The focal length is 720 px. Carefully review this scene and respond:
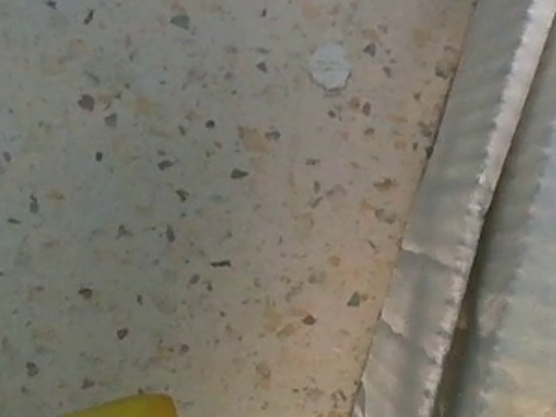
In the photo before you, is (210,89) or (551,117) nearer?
(551,117)

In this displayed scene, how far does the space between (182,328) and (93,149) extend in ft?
0.105

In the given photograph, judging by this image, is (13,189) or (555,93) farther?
(13,189)

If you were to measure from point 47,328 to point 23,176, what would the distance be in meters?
0.024

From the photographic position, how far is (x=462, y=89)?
0.118 metres

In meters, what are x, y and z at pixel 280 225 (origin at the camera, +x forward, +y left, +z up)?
(0.123, -0.001, -0.003)

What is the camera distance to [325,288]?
12.5 centimetres

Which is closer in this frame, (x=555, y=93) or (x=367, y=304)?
(x=555, y=93)

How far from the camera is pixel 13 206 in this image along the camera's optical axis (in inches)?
4.58

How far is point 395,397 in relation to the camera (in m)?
0.103

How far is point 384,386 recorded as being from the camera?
0.356 feet

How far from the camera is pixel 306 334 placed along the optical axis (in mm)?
125

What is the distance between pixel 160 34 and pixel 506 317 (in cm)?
7.0

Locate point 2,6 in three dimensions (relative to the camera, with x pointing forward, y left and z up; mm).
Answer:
(115, 42, 31)

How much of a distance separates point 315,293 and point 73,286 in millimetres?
39

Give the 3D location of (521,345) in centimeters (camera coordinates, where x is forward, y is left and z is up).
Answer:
(9.0, -3.1, -1.8)

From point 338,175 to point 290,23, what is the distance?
0.089 feet

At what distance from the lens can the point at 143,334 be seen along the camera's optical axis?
12.0cm

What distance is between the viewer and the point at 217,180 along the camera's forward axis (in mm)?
121

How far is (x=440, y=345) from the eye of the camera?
0.318ft
